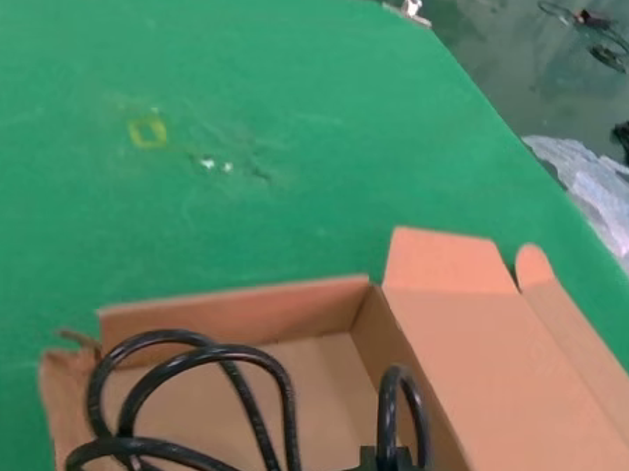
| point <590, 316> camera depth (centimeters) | 48.2 |
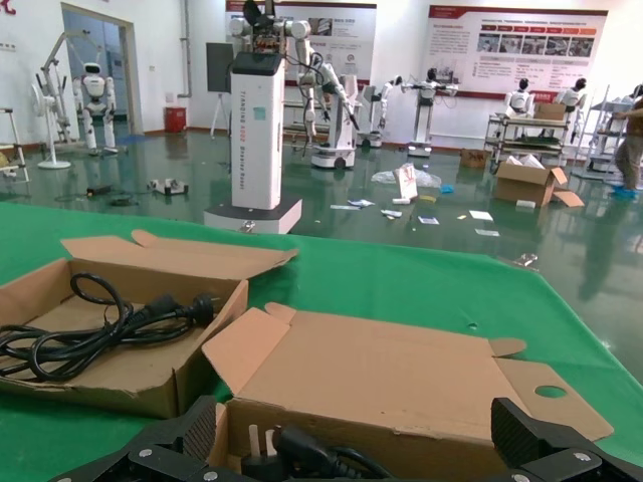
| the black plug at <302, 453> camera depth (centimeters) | 25.3 |
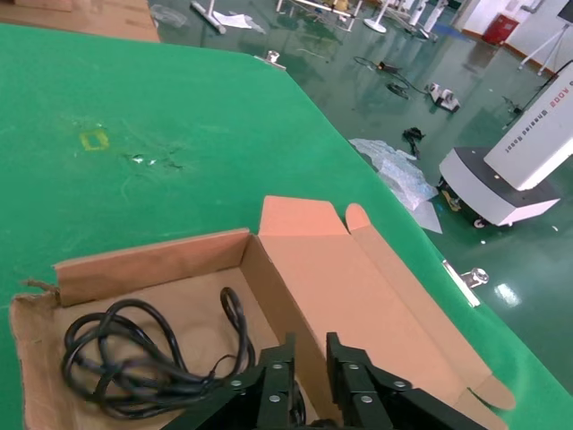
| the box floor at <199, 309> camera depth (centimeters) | 34.2 |
